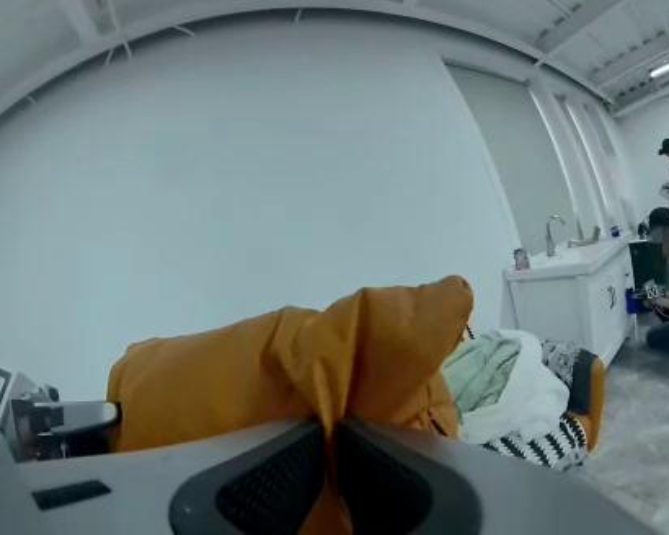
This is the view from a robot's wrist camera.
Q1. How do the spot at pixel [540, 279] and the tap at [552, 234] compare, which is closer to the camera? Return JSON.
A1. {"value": "spot at pixel [540, 279]"}

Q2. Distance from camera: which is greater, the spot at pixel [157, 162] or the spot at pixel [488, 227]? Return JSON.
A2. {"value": "spot at pixel [488, 227]"}

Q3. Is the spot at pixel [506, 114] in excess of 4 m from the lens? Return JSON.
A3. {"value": false}

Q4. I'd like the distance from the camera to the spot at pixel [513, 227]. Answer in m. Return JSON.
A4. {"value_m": 1.38}

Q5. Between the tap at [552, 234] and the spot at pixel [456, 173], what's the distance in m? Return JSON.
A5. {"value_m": 0.87}

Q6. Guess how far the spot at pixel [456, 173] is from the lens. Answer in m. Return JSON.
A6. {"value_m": 1.32}

